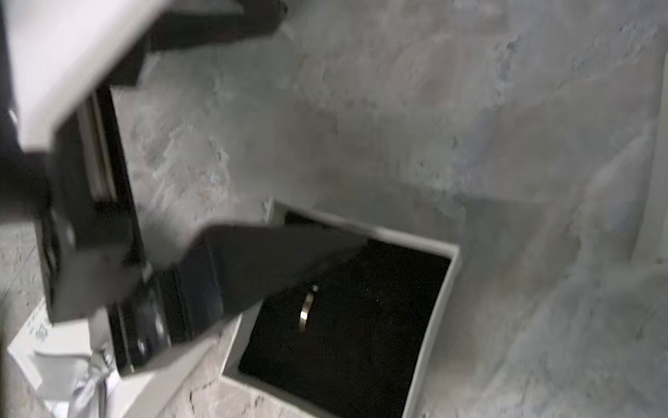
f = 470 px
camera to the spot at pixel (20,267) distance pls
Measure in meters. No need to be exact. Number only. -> 0.26
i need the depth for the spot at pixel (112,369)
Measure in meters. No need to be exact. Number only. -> 0.18
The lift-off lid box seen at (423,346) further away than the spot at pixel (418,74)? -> no
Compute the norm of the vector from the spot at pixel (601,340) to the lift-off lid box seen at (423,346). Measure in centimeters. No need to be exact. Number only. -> 6
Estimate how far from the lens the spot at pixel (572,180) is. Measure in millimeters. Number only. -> 205
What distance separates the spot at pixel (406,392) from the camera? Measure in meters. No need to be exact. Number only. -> 0.18
